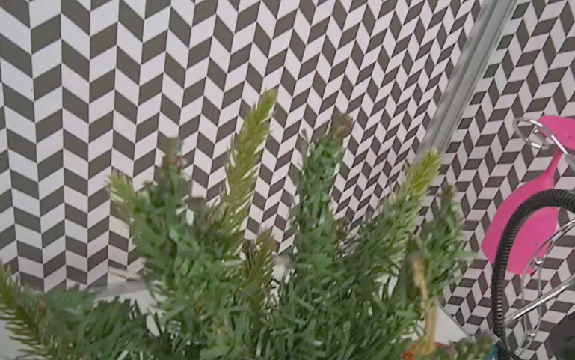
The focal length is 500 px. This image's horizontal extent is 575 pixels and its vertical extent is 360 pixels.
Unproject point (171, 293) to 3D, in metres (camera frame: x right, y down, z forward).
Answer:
(-0.035, 0.033, 0.148)

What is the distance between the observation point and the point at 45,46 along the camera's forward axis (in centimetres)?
48.2

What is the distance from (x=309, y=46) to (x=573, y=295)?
495 mm

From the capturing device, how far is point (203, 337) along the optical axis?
162mm

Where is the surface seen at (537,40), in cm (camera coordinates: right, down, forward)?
(33.9, -16.6, 73.9)

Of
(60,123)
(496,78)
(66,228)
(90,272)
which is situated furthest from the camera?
(496,78)

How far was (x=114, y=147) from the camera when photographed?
561mm

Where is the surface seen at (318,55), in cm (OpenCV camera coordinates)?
(3.9, -13.0, 65.0)

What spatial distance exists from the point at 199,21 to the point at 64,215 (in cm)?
24.0

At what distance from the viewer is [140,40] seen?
0.526m

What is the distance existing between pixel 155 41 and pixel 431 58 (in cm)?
40.2

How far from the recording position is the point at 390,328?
0.168 metres

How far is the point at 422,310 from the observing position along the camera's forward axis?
0.170 m

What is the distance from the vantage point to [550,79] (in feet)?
2.377

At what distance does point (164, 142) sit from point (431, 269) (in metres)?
0.468

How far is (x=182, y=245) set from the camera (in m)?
0.146

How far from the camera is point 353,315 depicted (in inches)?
6.94

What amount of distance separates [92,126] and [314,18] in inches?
10.64

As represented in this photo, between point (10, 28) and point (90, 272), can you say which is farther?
point (90, 272)

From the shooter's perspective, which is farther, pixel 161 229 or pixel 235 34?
pixel 235 34

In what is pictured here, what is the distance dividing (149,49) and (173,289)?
16.75 inches

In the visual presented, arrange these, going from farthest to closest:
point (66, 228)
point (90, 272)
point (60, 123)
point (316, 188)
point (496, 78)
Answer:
point (496, 78)
point (90, 272)
point (66, 228)
point (60, 123)
point (316, 188)
